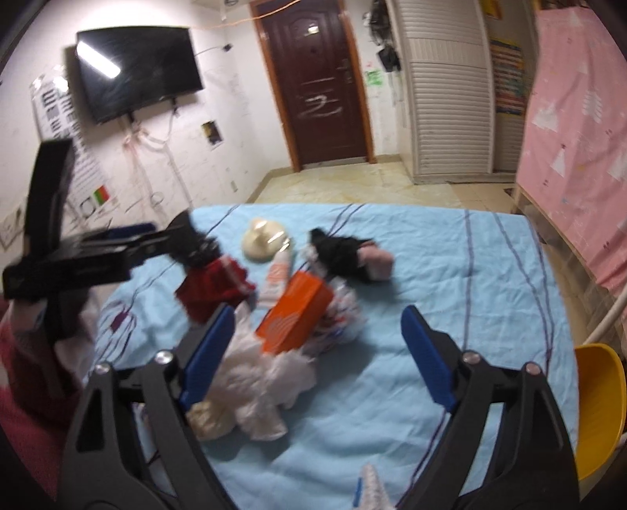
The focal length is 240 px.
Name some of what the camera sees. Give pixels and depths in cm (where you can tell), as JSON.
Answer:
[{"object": "red cloth", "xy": [213, 286], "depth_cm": 20.9}, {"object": "yellow bin", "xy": [600, 408]}, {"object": "orange box", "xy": [296, 314], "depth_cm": 15.3}]

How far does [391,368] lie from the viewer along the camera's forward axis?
15.2cm

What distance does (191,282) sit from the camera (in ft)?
0.67

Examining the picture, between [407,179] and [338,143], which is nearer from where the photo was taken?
[407,179]

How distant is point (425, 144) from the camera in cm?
166.2

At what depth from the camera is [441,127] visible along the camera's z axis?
1537 millimetres

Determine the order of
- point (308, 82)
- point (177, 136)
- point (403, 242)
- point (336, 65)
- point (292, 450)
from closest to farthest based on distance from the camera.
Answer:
point (292, 450) < point (403, 242) < point (177, 136) < point (336, 65) < point (308, 82)

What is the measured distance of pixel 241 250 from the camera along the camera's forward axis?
29.7 centimetres

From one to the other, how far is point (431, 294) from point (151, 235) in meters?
0.24

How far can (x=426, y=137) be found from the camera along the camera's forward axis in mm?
1620

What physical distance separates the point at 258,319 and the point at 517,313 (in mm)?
236

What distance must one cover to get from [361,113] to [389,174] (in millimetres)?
704

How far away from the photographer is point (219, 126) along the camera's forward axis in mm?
1686

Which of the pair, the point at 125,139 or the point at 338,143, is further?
the point at 338,143

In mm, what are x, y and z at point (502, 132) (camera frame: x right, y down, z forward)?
(1595, -991, 1437)

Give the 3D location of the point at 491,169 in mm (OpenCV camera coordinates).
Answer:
(1539, -691, 1639)

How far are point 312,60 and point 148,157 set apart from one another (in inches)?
71.46

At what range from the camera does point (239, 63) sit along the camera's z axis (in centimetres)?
184.0
